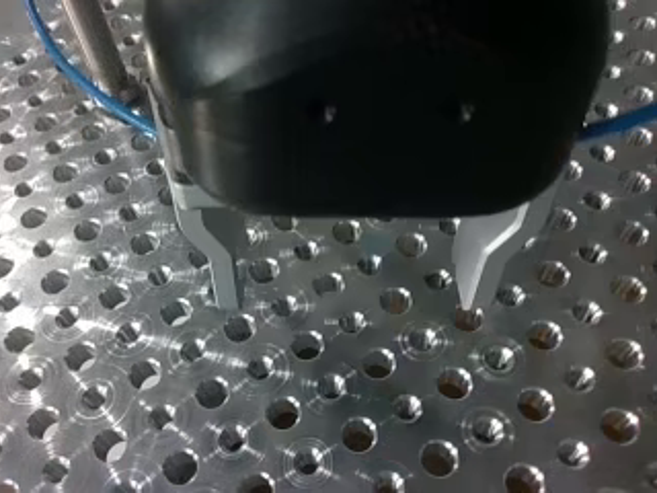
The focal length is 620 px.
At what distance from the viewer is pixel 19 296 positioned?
18.6 cm

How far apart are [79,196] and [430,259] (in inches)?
4.63

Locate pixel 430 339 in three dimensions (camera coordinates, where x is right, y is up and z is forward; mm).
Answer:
(28, -26, 171)

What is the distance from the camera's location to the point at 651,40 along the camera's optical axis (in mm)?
235

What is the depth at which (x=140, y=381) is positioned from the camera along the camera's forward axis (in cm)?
17.0

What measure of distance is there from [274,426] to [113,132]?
0.12 m

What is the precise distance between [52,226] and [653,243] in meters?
0.18

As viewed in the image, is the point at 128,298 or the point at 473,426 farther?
the point at 128,298

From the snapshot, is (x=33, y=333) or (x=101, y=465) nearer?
(x=101, y=465)

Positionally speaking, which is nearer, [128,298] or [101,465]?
[101,465]

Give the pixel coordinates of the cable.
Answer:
(103, 103)

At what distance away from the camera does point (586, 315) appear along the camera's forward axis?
17.4cm

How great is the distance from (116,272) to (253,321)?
0.05 meters

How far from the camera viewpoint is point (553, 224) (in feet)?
0.62

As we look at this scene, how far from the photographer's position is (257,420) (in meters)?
0.16

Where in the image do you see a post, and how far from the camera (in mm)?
(91, 40), 209 mm

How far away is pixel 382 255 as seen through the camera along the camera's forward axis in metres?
0.19

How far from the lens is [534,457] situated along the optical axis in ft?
0.50

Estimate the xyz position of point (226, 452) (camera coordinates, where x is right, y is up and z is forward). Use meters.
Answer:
(-0.026, -0.052, 0.155)
